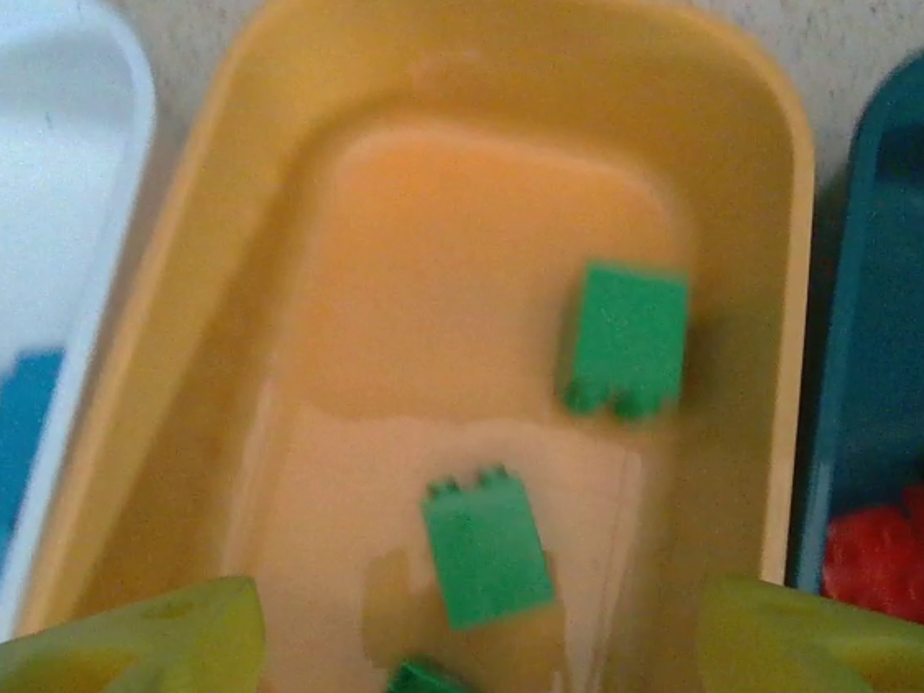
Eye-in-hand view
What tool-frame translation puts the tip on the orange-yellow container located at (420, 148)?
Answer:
left by 0.020m, up by 0.041m and forward by 0.180m
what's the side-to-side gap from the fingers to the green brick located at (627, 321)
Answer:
right by 0.045m
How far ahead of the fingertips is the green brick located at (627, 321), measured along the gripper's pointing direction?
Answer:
0.110m
